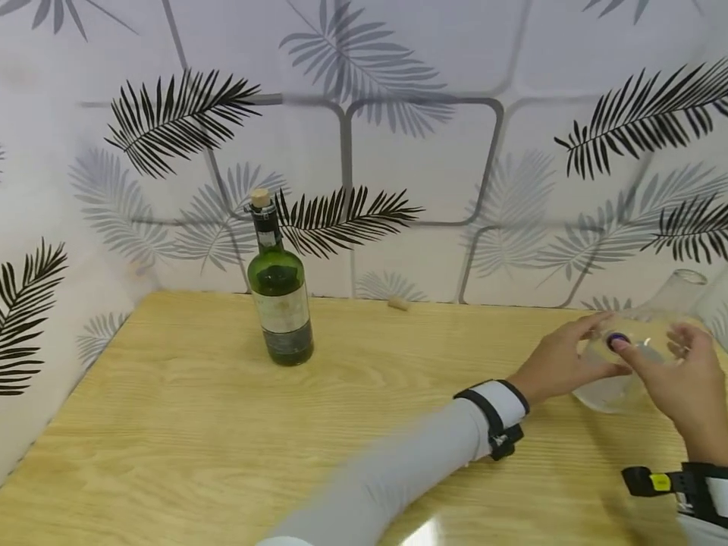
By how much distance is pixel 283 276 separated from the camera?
0.505m

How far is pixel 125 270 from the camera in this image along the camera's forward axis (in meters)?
0.693

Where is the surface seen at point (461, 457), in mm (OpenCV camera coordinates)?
(100, 213, 412)

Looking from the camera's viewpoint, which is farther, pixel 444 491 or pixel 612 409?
pixel 612 409

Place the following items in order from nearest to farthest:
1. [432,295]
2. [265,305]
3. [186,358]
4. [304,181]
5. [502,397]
[502,397] → [265,305] → [304,181] → [186,358] → [432,295]

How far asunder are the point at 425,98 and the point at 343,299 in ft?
1.301

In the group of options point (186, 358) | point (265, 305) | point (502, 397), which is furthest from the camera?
point (186, 358)

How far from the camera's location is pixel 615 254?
62.8 cm

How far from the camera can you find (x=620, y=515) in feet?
1.496

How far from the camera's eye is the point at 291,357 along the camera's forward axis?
59.8cm

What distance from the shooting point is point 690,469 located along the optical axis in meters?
0.381

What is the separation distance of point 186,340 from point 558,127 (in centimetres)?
64.6

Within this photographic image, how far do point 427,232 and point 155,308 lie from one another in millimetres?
518

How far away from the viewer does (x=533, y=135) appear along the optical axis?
0.496 m

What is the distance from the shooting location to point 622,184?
0.543 meters

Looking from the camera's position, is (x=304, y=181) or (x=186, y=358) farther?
(x=186, y=358)

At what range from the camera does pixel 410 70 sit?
0.453 meters

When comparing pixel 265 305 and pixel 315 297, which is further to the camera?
pixel 315 297

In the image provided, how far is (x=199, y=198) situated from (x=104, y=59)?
0.215 m

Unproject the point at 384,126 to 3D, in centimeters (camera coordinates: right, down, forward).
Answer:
(2.5, -20.5, 49.9)

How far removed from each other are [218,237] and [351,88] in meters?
0.338

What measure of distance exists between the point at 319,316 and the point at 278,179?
271mm

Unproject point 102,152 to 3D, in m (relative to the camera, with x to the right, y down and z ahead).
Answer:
(-0.380, -0.193, 0.550)
